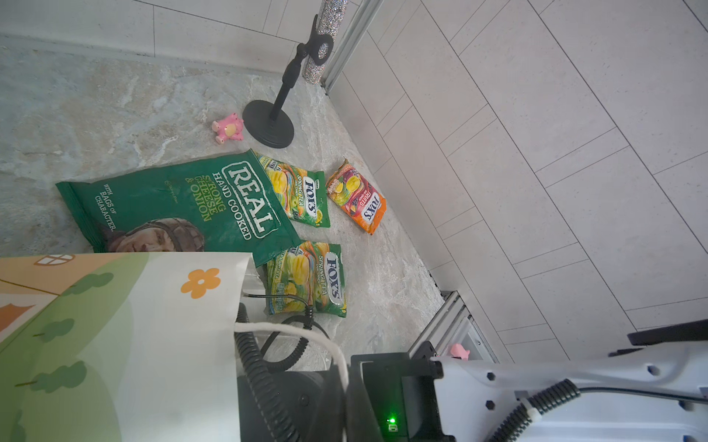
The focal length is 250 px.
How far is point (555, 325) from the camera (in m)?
0.583
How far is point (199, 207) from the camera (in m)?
0.392
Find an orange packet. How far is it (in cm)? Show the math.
Location: (352, 192)
Opposite edges: (333, 174), (380, 220)
Size in pixels = √((380 - 333)² + (220 - 174)²) = 66 px
Actual size ≈ 15.5 cm
Depth = focal length · actual size / size in pixels = 250 · 15.5 / 66 = 58.7 cm
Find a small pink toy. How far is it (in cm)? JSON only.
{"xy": [229, 127], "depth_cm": 46.9}
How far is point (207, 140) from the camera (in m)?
0.464
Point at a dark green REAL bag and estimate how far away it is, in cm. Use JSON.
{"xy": [202, 204], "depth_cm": 39.6}
